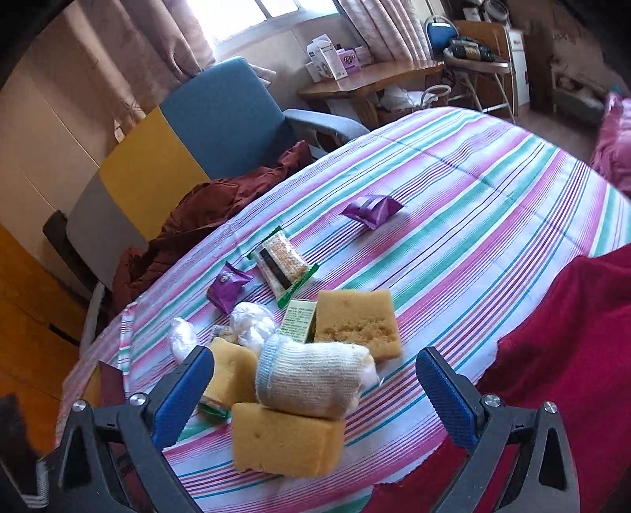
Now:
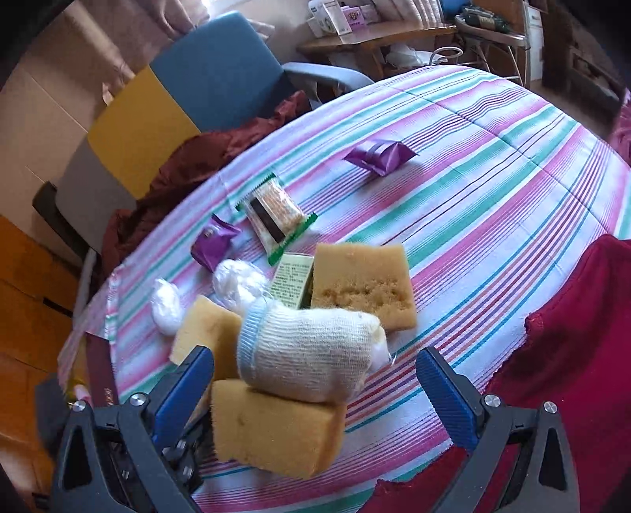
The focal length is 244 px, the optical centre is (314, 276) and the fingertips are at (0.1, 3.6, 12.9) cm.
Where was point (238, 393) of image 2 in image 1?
[254, 412]
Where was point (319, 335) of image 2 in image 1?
[321, 361]
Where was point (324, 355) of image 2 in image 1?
[325, 377]
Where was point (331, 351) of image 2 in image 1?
[330, 373]
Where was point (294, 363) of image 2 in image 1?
[301, 383]
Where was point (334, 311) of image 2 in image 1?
[333, 344]
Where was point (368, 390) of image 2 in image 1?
[363, 410]
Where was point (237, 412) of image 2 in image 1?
[254, 428]
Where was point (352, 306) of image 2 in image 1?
[348, 340]
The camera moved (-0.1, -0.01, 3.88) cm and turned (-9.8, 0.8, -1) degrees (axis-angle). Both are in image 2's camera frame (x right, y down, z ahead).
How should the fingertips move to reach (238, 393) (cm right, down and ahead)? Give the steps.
Same point in image 1: (254, 412)
Lens distortion: too large to triangulate
Estimated depth ≈ 13.1 cm
Right of the camera ≈ -4.6 cm
Down from the camera ≈ 7.1 cm
From the fingertips = (right, down, depth) − fingertips = (-4.6, 7.1, 13.1) − (0.1, 3.6, 12.9) = (-4.7, 3.5, 0.2) cm
Between the fingers? no
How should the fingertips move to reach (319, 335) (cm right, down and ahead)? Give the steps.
Same point in image 1: (321, 361)
Lens distortion: too large to triangulate
Estimated depth ≈ 11.5 cm
Right of the camera = (x − centre x) × depth ÷ focal length = (319 − 314) × 11.5 ÷ 244 = 0.2 cm
Down from the camera = (y − centre y) × depth ÷ focal length = (335 − 276) × 11.5 ÷ 244 = 2.8 cm
From the fingertips = (right, down, depth) − fingertips = (0.2, 2.8, 11.5) − (0.1, 3.6, 12.9) = (0.1, -0.8, -1.4) cm
Between the fingers? maybe
